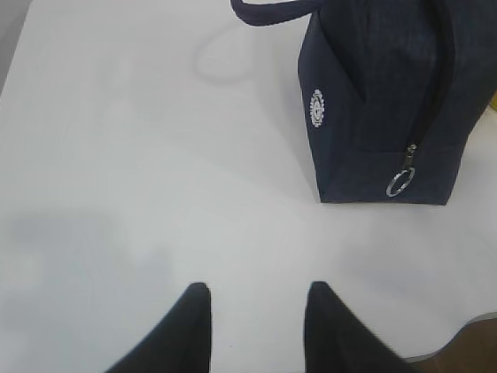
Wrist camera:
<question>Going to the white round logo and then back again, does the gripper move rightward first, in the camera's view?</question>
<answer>yes</answer>
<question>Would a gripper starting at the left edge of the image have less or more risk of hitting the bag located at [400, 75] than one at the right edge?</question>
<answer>less</answer>
